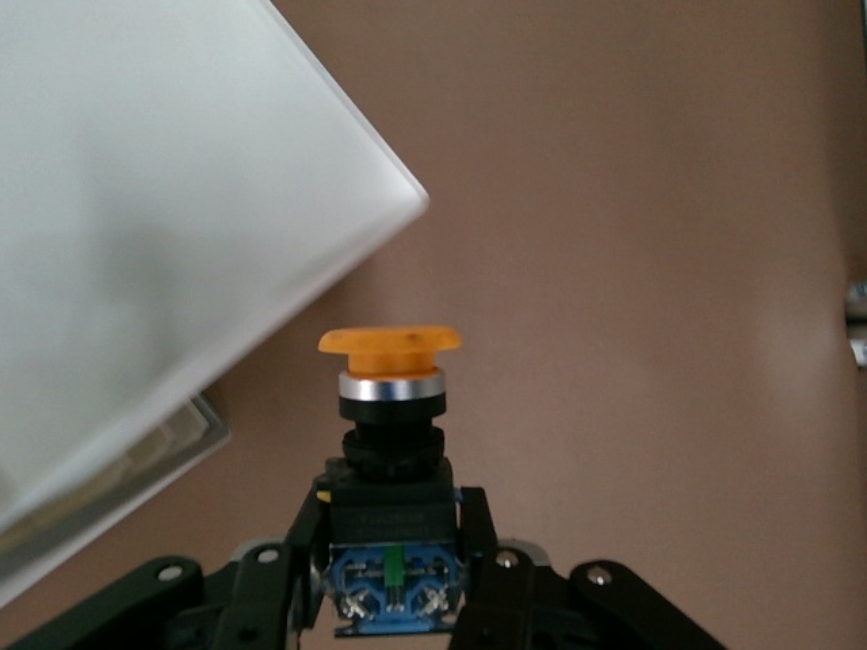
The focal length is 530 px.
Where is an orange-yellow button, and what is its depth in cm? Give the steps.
Pixel: (381, 351)
Edge pixels: (389, 327), (389, 377)
Size in pixels = 377 - 327 = 50 px
Real size ≈ 1.4 cm
Depth = focal length · real size / size in pixels = 530 · 1.4 / 50 = 14.8 cm
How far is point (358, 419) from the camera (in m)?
0.147
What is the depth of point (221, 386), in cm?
45.0
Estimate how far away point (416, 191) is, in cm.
26.6
